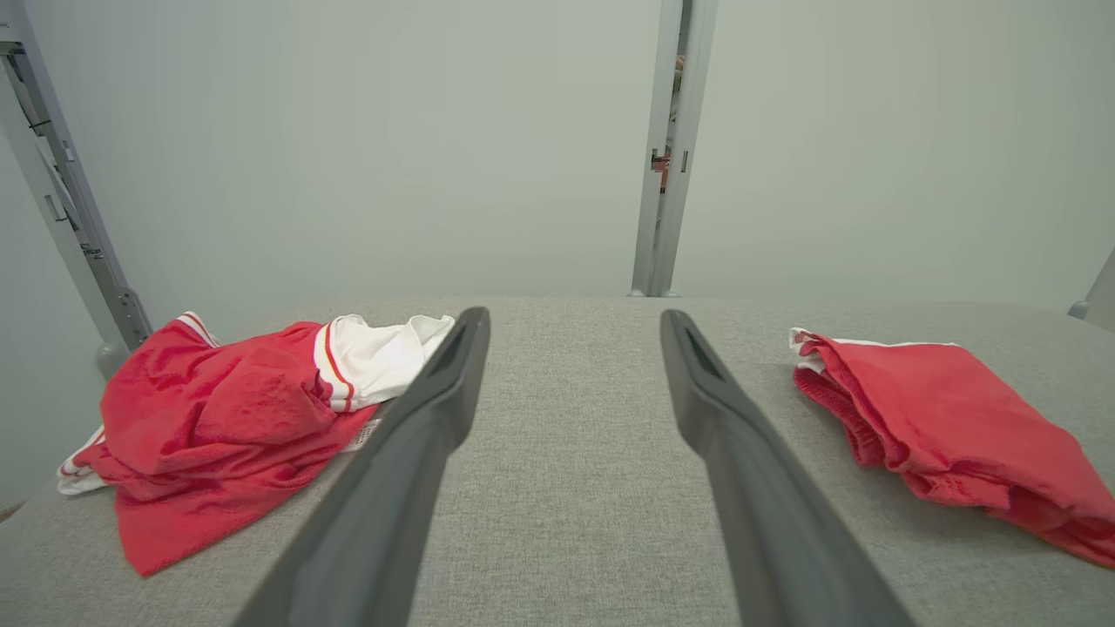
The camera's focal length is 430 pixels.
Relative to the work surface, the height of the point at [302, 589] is 16.6 centimeters.
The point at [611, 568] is 0.0 centimeters above the work surface.
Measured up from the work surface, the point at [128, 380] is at 1.8 centimeters.
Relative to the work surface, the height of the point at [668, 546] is 0.0 centimeters.
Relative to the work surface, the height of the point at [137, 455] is 4.0 centimeters.
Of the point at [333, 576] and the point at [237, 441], the point at [237, 441] is lower.
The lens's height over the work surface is 22.1 centimeters.
